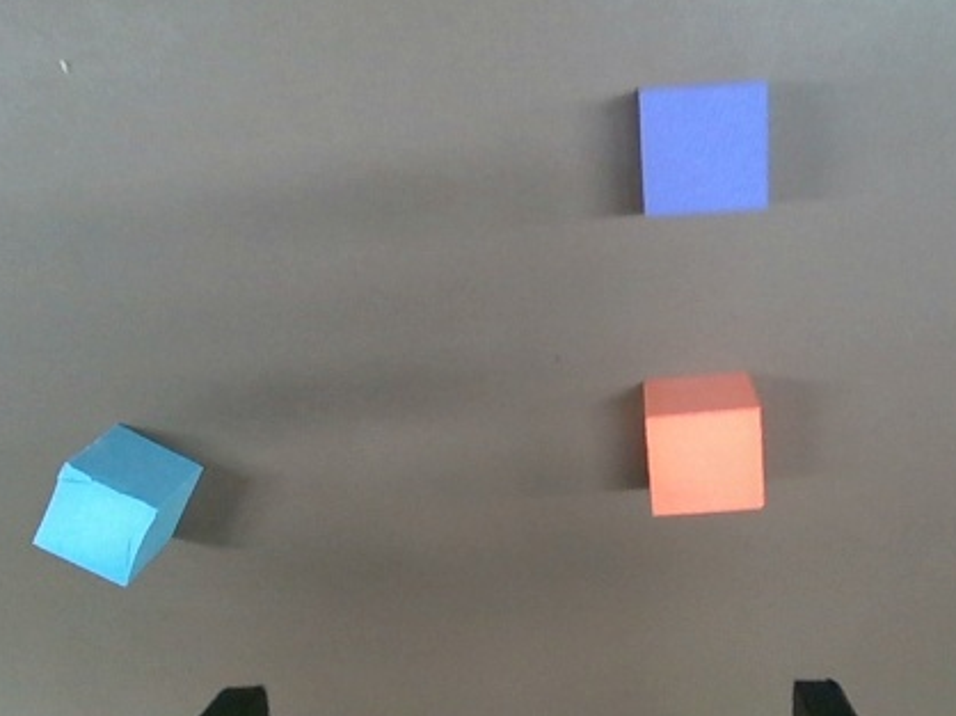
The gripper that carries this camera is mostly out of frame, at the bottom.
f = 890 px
fingertip-to-blue block at (124,486) distance (m):
0.42
the orange block at (705,422) left/right of gripper:
right
the orange block at (705,422) along-axis offset from the gripper tips (m):
0.32
